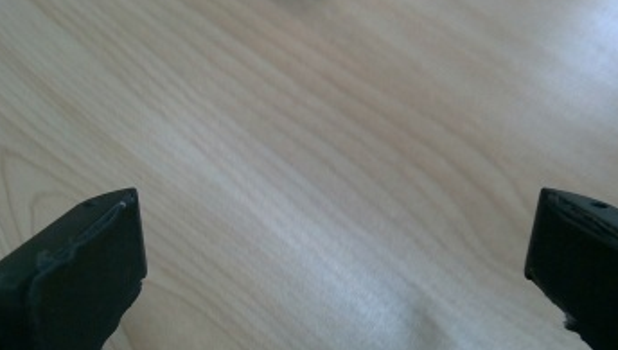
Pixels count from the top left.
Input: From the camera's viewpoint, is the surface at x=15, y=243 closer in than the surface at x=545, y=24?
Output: Yes
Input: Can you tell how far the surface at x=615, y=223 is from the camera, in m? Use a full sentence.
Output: The camera sees the surface at x=615, y=223 at a depth of 0.071 m.
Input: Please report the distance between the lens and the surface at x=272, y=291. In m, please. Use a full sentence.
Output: The z-distance from the camera to the surface at x=272, y=291 is 0.134 m.
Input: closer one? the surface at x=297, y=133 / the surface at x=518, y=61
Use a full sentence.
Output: The nearer to the camera, of the surface at x=297, y=133 and the surface at x=518, y=61, is the surface at x=297, y=133.
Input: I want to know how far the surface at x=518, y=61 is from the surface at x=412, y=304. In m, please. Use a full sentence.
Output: The Euclidean distance from the surface at x=518, y=61 to the surface at x=412, y=304 measures 0.134 m.
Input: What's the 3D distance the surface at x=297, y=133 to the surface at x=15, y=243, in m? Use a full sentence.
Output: The vector from the surface at x=297, y=133 to the surface at x=15, y=243 has a length of 0.114 m.
